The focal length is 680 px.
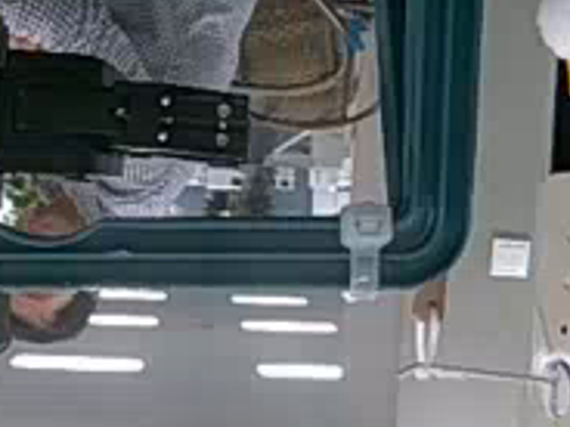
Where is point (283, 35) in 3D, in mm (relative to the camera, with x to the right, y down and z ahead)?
(-9, -423, 1648)

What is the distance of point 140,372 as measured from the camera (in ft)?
11.08

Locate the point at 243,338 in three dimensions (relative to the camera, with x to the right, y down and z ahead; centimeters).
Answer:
(-22.9, 67.1, 353.6)

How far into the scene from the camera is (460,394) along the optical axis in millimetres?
2174

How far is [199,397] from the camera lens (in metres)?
3.31

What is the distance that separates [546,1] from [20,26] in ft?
2.45

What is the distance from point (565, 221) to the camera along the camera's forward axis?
43.9 cm

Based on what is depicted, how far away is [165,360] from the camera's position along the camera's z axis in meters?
3.43

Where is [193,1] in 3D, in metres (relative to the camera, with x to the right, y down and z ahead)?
(-0.155, -0.352, 1.137)

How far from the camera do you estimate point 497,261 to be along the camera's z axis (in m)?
2.24

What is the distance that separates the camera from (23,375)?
3.32 m

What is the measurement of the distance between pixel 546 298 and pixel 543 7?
0.24m

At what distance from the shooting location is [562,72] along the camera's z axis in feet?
1.50

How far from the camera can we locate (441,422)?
2.14 metres
